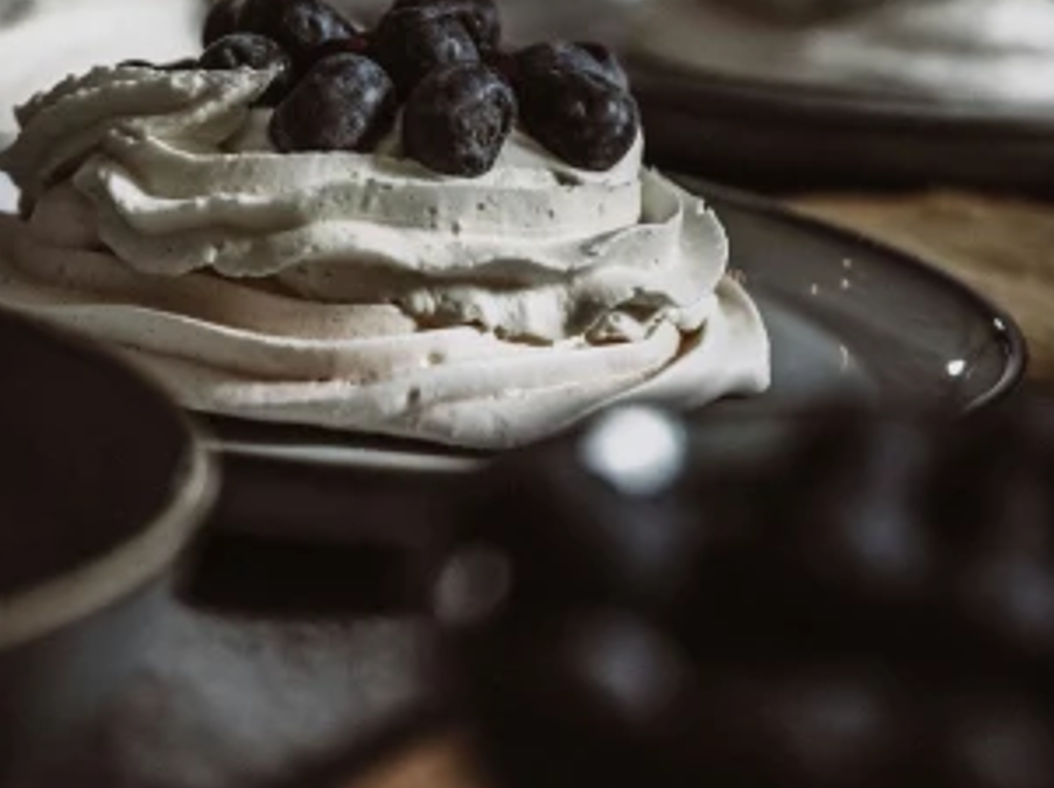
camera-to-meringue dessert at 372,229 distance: 0.640 m
